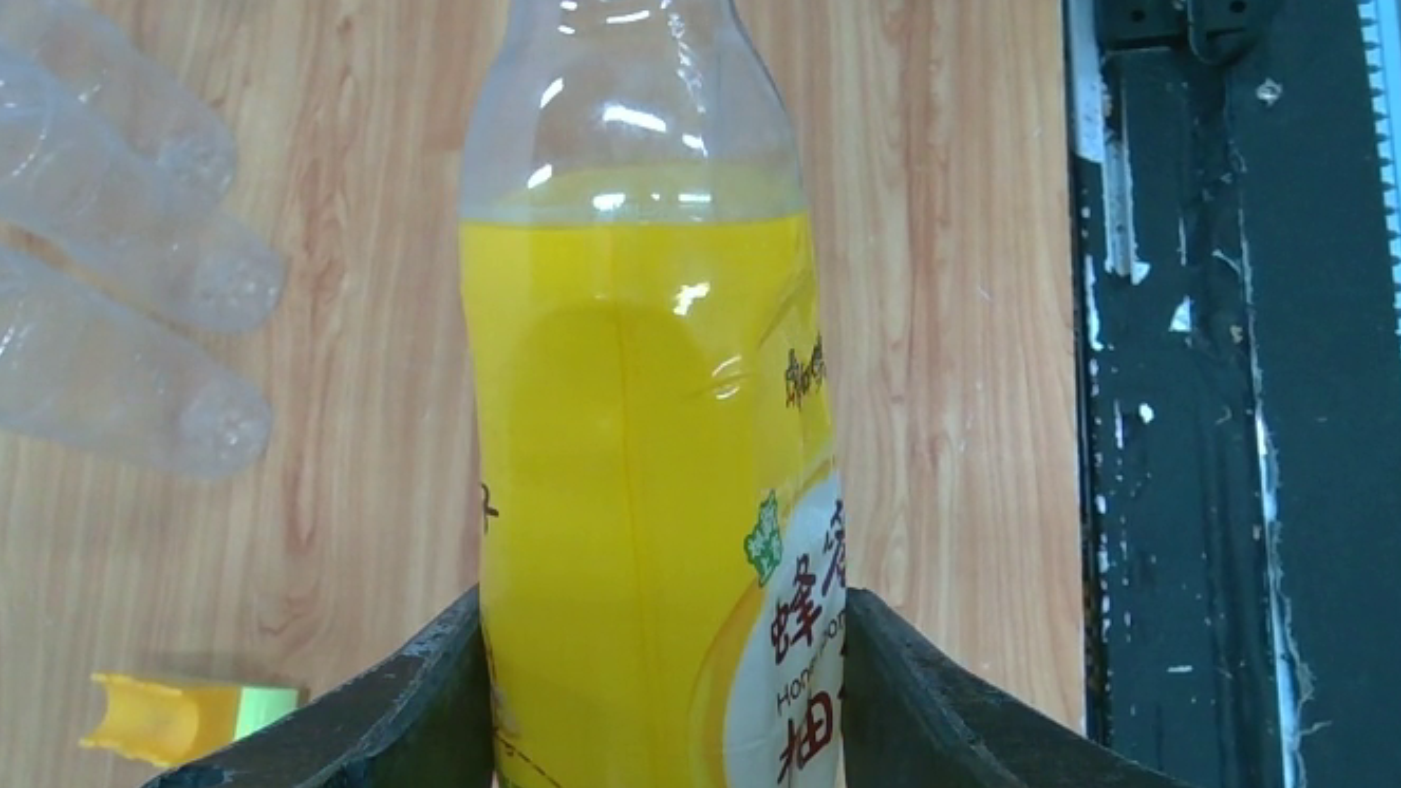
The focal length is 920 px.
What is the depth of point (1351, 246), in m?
0.370
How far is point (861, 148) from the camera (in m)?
0.423
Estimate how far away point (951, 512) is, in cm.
38.6
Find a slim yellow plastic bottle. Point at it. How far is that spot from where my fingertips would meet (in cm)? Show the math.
Where the fingertips would meet: pixel (675, 604), depth ≈ 14.9 cm
Slim yellow plastic bottle: pixel (649, 467), depth ≈ 10.0 cm
Forward = object depth − fingertip depth = 10.0 − 14.9 = -4.9 cm
Right of the fingertips ≈ -0.2 cm
Down from the fingertips ≈ -2.1 cm
Distance = √(forward² + right² + down²) = √((-4.9)² + (-0.2)² + (-2.1)²) = 5.3 cm
